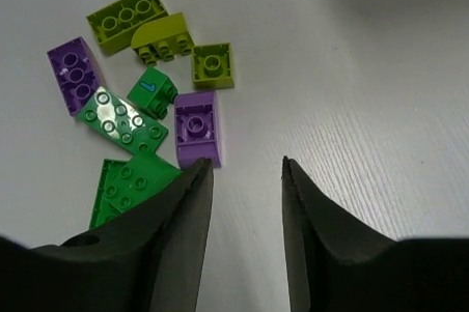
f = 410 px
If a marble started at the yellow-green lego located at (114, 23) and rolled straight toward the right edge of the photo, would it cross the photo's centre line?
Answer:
Yes
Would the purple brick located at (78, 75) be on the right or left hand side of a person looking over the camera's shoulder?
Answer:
Left
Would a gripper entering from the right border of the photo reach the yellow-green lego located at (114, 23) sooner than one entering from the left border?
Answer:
No
